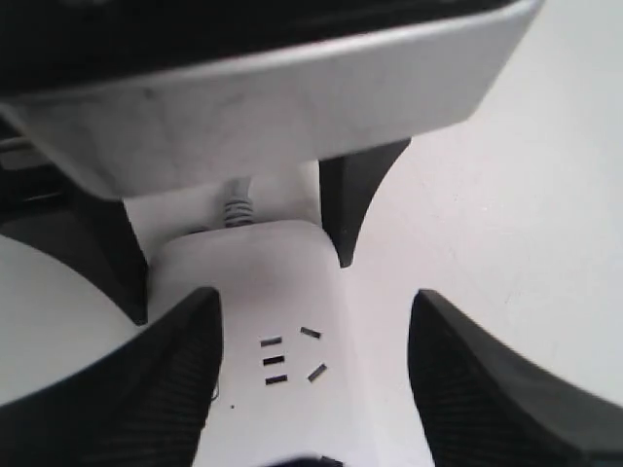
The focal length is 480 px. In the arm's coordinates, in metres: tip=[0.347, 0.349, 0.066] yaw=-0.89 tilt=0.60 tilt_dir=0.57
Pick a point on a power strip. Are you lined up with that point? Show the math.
Power strip: pixel (283, 293)
Where the gripper would land if it went straight down: (301, 344)
Error right in the picture ≈ -0.007 m
Error up in the picture ≈ 0.017 m
Picture right, in the arm's axes = (cos(yaw), sin(yaw)) = (cos(-0.89), sin(-0.89)) = (0.629, -0.777)
Picture up, in the arm's axes = (-sin(yaw), cos(yaw)) = (0.777, 0.629)
Move = error right * picture right + error up * picture up = -0.007 * (0.629, -0.777) + 0.017 * (0.777, 0.629) = (0.009, 0.016) m
Target = tip + move = (0.347, 0.349) + (0.009, 0.016) = (0.356, 0.365) m
Length of the move = sqrt(0.009^2 + 0.016^2) = 0.018 m
Lined up (within 0.02 m)? 0.018 < 0.02, so yes
